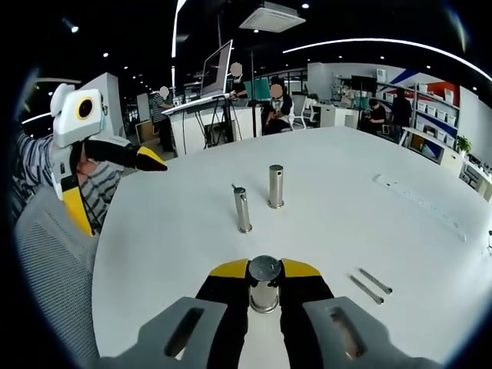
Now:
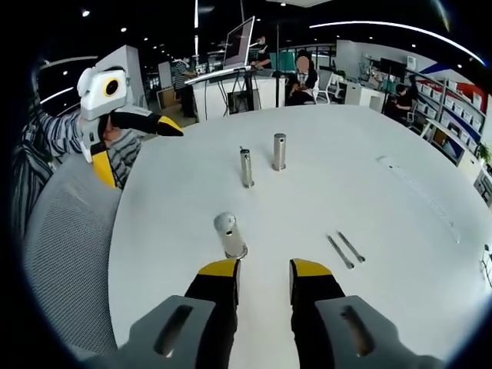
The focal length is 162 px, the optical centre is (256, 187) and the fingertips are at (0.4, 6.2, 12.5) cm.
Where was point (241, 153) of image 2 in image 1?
[235, 193]
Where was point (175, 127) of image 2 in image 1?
[157, 159]
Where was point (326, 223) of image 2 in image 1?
[343, 261]
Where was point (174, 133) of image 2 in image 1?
[156, 167]
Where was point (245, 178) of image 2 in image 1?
[242, 222]
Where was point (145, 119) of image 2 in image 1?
[122, 150]
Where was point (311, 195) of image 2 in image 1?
[320, 232]
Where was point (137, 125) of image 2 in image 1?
[114, 157]
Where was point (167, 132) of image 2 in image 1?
[147, 166]
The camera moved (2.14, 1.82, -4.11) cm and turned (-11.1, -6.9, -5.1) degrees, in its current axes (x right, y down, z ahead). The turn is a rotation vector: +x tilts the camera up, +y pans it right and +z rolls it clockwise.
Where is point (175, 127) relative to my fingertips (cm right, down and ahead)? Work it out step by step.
In image 1: (157, 159)
Lens distortion: too large to triangulate
Depth by eye ≈ 21.7 cm
Right of the camera ≈ -12.6 cm
Down from the camera ≈ -9.3 cm
From the fingertips = (right, down, depth) − fingertips = (-12.6, -9.3, 21.7) − (0.4, 6.2, 12.5) = (-13.0, -15.5, 9.2) cm
Between the fingers? no
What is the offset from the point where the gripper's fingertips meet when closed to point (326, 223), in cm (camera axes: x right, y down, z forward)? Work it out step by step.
In image 1: (343, 261)
Lens distortion: too large to triangulate
Depth by eye ≈ 19.7 cm
Right of the camera ≈ 9.3 cm
Down from the camera ≈ 4.8 cm
From the fingertips = (right, down, depth) − fingertips = (9.3, 4.8, 19.7) − (0.4, 6.2, 12.5) = (8.9, -1.4, 7.2) cm
Between the fingers? no
